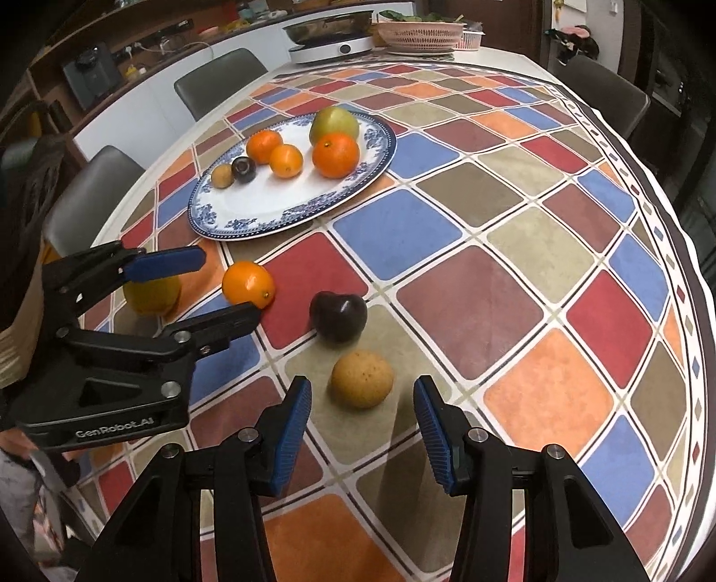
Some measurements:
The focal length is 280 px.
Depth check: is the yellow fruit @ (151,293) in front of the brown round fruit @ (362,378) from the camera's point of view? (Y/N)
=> N.
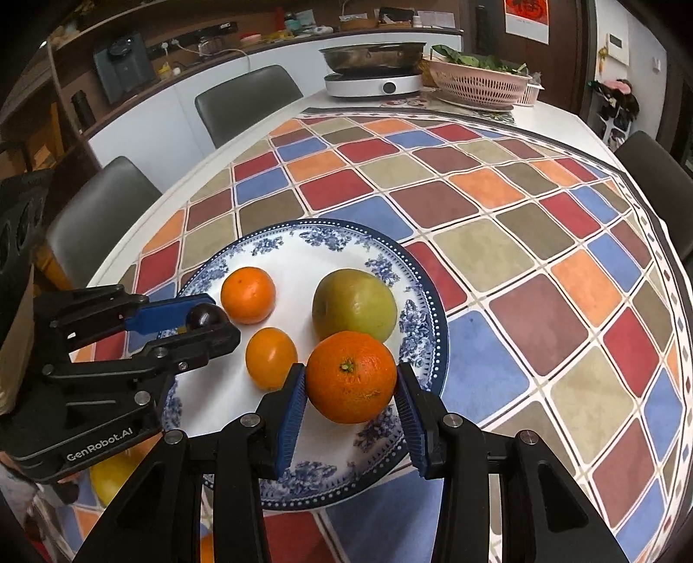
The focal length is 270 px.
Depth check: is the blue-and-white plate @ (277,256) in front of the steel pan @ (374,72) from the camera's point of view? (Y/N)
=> Y.
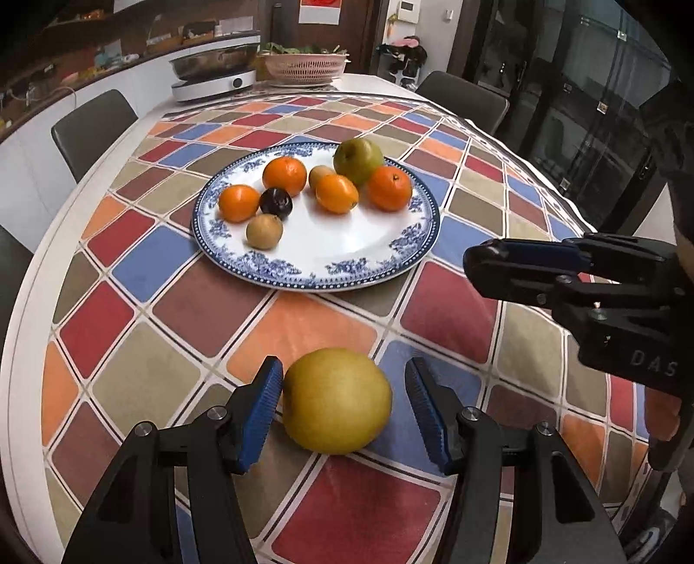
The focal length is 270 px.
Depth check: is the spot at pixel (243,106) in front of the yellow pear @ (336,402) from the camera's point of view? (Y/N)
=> N.
